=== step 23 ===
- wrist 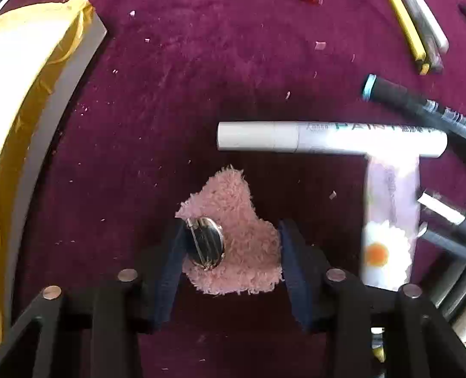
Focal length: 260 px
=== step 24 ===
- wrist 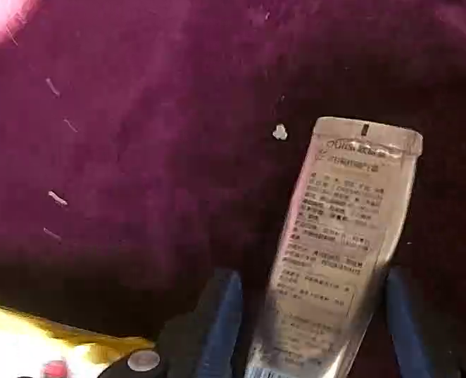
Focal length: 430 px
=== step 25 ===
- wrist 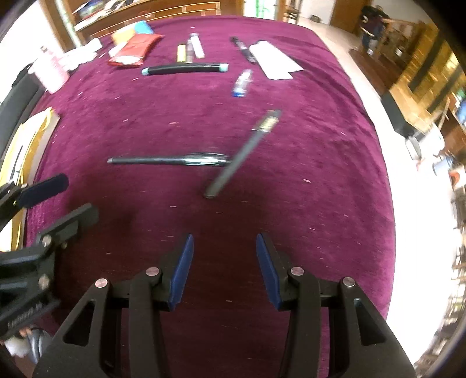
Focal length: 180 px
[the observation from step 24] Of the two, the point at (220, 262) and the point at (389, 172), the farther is the point at (220, 262).
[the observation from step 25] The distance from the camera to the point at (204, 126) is 203 mm.
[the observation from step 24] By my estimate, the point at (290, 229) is 124 mm from the camera.
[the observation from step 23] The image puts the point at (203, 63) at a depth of 159 mm.
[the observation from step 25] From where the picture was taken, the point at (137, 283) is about 65 mm away.
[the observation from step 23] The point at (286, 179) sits 140 mm from the camera.
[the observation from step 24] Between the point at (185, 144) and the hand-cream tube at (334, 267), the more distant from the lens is the point at (185, 144).
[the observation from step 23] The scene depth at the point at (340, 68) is 152 mm.
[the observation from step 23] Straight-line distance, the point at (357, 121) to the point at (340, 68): 41 mm.
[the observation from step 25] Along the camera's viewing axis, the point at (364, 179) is 167 mm out.
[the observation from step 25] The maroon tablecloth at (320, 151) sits 186 mm from the camera.
